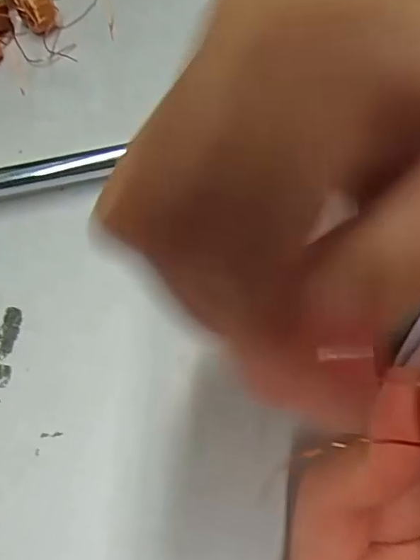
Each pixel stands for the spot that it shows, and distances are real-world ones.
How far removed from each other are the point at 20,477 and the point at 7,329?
6.0 centimetres

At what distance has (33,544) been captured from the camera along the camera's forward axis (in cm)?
17.5

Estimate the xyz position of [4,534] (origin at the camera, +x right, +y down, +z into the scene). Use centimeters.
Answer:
(-7.1, 8.8, 17.7)

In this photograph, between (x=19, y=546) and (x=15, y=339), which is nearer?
(x=19, y=546)

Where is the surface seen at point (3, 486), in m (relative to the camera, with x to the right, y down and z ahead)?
(-0.075, 0.075, 0.185)

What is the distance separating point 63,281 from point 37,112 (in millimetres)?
107

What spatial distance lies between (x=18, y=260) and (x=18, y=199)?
3.1cm

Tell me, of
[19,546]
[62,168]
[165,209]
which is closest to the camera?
[165,209]

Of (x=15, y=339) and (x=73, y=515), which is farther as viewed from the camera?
(x=15, y=339)

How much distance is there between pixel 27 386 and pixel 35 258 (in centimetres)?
5.8

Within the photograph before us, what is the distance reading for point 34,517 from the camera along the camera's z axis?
180 millimetres

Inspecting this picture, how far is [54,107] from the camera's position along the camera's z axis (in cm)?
27.5

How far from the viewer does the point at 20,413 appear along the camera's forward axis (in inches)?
7.79

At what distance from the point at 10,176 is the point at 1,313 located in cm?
6.2

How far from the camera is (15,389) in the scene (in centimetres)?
20.3

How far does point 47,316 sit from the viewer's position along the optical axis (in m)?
0.216

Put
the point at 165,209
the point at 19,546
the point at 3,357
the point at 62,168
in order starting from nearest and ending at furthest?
the point at 165,209 < the point at 19,546 < the point at 3,357 < the point at 62,168

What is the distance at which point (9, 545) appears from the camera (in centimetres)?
17.5

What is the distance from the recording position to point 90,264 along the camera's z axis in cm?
22.2

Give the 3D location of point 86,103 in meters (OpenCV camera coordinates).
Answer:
(-0.067, -0.095, 0.280)

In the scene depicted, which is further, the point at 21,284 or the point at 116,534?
the point at 21,284

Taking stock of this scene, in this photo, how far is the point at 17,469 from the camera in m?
0.188

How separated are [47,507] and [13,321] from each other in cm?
7.6
